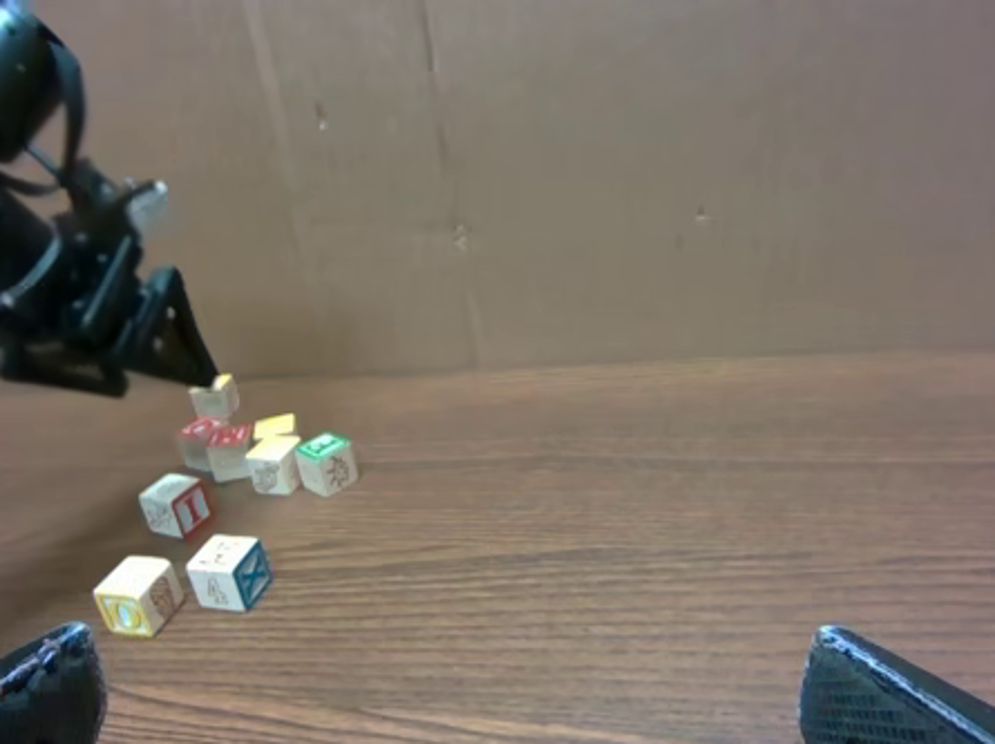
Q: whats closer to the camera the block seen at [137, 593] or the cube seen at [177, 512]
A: the block
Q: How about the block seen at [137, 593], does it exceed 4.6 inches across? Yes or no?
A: no
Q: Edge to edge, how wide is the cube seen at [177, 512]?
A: 1.7 inches
